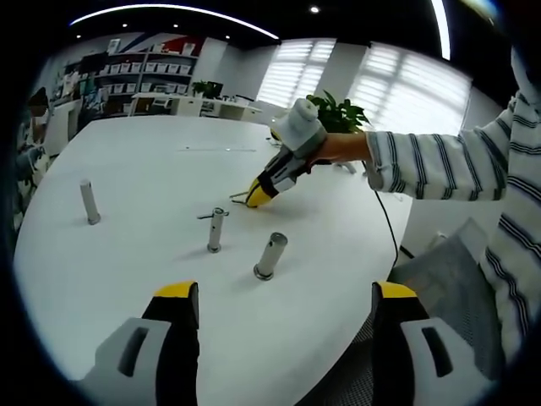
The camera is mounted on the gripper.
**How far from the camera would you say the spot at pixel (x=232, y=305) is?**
0.166 meters

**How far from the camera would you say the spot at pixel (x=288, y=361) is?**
0.129 meters

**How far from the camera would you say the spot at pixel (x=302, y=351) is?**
0.143 meters

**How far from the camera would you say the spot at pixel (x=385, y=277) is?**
0.286 meters

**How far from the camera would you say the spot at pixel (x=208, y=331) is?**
0.131 meters

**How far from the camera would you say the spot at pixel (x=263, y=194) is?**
0.305 meters

